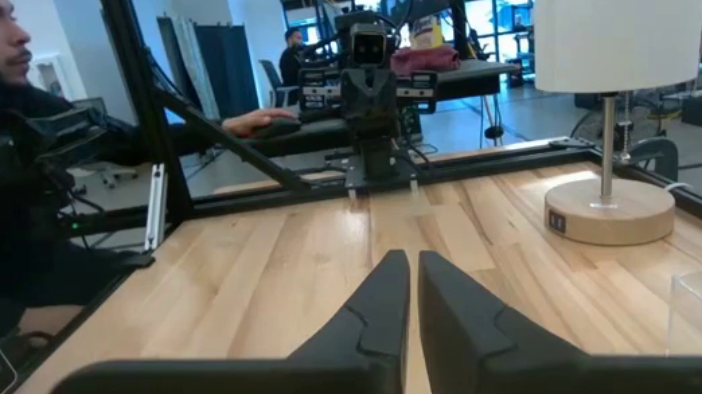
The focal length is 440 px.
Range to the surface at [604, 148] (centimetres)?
Approx. 49.1 centimetres
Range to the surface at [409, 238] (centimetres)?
Approx. 56.9 centimetres
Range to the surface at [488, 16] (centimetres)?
Approx. 417.9 centimetres
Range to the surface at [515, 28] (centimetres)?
Approx. 418.0 centimetres
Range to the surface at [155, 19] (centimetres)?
Approx. 433.0 centimetres
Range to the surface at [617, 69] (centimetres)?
Approx. 40.3 centimetres
